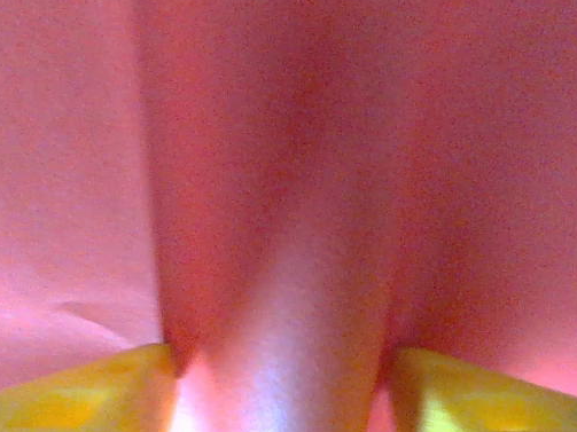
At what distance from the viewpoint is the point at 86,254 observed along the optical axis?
0.08 m

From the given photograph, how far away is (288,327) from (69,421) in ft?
0.13

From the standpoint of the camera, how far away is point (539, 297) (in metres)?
0.09

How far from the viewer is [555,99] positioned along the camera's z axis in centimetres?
6.9

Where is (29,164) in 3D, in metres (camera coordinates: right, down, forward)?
(-0.043, -0.008, 0.073)

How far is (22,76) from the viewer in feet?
0.22

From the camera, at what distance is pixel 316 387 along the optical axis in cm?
8.9

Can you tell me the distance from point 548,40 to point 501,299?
0.05 meters

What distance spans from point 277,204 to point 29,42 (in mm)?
44

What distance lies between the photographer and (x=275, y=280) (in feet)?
0.26

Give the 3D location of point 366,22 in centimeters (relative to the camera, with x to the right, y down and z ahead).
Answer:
(1.1, -2.8, 6.3)

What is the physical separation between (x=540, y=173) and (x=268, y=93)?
4.7 centimetres

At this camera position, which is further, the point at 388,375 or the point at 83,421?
the point at 388,375

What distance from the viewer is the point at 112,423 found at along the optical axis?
6.2 cm

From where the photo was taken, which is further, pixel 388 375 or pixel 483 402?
pixel 388 375

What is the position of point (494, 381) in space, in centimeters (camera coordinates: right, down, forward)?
(3.4, 2.7, 7.5)

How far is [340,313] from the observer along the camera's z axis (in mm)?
82

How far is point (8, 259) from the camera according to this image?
0.268 feet

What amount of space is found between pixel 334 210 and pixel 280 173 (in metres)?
0.01

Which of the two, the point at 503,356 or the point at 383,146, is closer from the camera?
the point at 383,146
